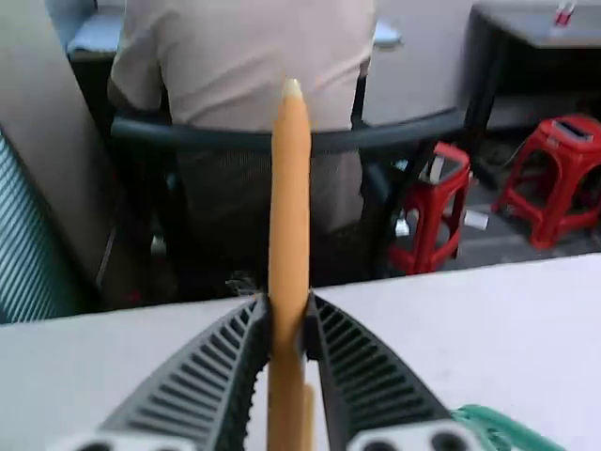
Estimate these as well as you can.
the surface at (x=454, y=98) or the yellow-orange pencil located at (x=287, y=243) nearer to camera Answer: yellow-orange pencil located at (x=287, y=243)
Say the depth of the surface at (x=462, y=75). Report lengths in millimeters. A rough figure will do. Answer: 2158
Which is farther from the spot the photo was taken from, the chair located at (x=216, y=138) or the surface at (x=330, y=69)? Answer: surface at (x=330, y=69)
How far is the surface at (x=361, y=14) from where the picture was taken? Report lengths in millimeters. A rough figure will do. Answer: 680
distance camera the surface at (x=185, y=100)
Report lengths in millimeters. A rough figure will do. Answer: 672
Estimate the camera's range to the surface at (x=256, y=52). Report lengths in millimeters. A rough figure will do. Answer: 636
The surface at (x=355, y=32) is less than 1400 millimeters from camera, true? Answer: Yes.
